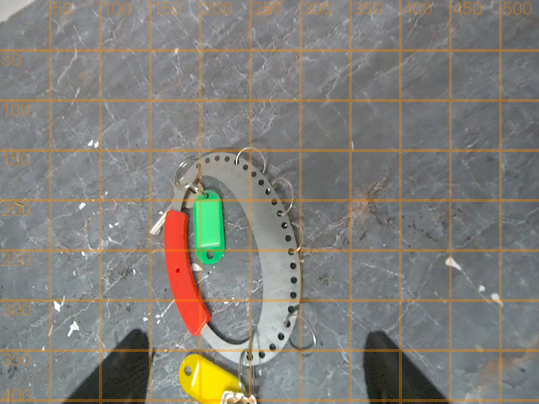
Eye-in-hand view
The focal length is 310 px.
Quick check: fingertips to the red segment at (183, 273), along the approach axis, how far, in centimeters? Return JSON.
{"value_cm": 10.2}
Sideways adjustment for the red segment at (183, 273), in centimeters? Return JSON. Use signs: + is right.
{"right_cm": -4.9}
